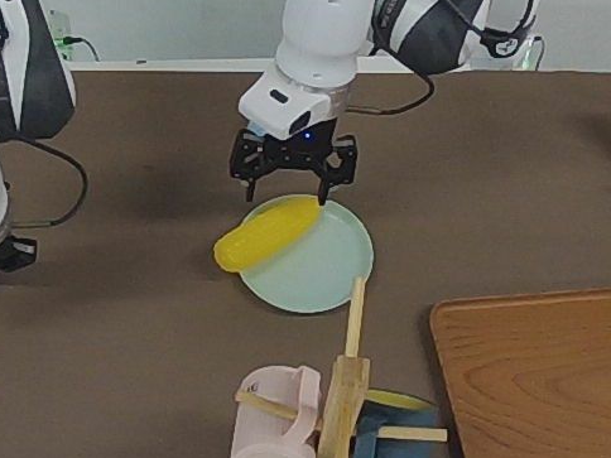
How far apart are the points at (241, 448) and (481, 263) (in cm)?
49.8
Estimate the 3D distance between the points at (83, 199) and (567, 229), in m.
0.673
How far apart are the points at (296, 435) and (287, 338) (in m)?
0.296
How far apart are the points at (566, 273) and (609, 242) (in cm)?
8.7
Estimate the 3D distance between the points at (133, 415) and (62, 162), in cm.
41.0
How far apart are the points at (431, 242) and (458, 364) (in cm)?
18.5
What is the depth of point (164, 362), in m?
0.950
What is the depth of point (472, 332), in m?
0.971
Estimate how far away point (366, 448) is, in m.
0.668
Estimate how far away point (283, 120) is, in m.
0.803
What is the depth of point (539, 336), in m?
0.969
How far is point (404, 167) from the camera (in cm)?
113.8
